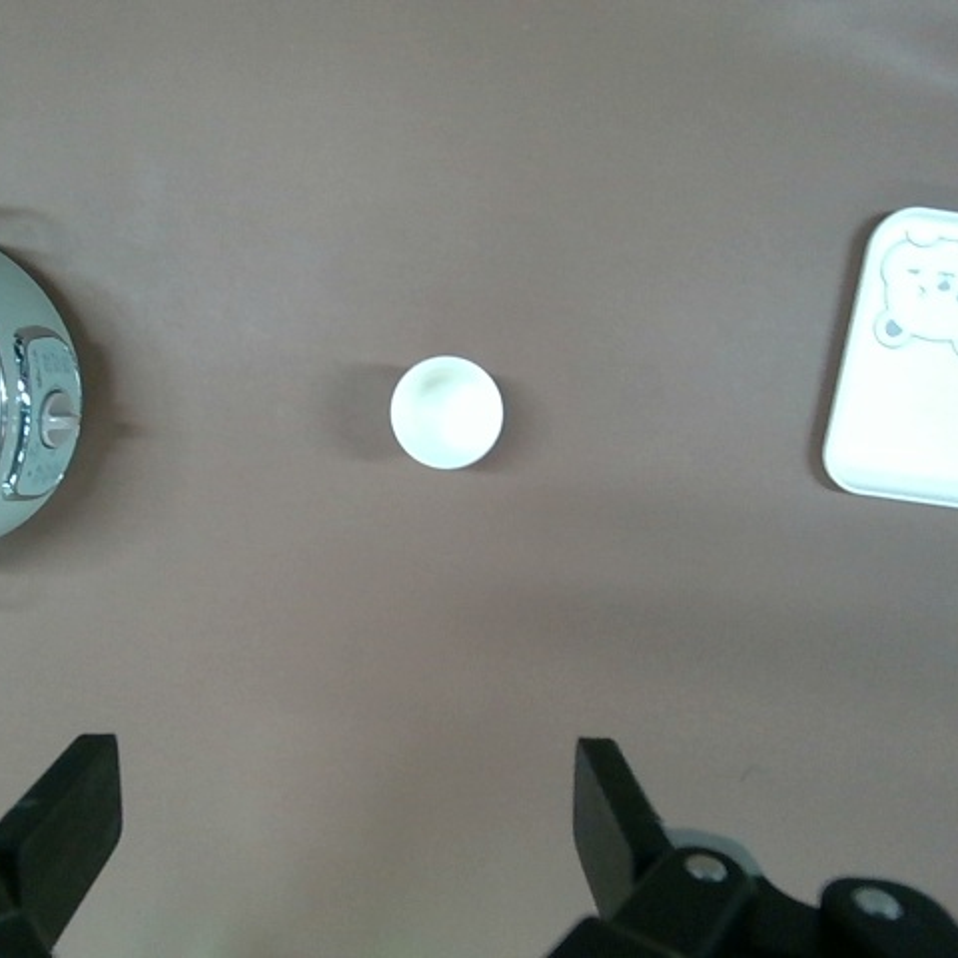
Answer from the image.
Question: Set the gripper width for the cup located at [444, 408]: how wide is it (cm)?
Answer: 7.7 cm

